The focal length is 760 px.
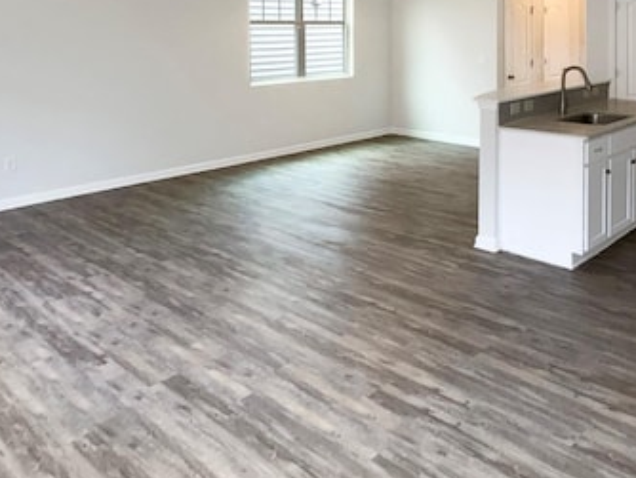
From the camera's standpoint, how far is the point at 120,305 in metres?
4.35

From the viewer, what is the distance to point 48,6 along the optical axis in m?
6.72

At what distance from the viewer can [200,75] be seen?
321 inches

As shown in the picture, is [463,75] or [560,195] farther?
[463,75]

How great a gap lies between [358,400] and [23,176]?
4.82m

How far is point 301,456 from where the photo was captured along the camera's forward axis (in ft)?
9.04

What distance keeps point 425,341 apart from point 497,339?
0.36m

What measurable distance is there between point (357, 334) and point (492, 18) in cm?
648

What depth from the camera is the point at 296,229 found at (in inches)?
233

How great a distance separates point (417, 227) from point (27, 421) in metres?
3.52

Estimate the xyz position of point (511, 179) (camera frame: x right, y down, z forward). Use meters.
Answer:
(1.31, -0.40, 5.03)

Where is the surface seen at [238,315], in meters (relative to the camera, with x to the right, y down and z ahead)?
(-0.43, 0.41, 4.16)

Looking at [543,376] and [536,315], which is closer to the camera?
[543,376]

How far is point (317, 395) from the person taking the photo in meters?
3.23

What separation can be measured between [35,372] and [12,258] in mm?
2059

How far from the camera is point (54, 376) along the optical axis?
11.4ft

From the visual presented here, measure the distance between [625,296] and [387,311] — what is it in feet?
4.54

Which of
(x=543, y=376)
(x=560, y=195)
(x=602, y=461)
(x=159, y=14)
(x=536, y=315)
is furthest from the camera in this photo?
(x=159, y=14)

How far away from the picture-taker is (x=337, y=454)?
109 inches

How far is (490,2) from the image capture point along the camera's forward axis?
9.10 metres

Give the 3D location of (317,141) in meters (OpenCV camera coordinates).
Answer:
(0.00, -1.25, 9.67)

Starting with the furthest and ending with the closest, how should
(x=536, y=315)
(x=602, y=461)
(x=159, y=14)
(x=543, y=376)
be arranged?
(x=159, y=14), (x=536, y=315), (x=543, y=376), (x=602, y=461)

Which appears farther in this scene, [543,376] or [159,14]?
[159,14]
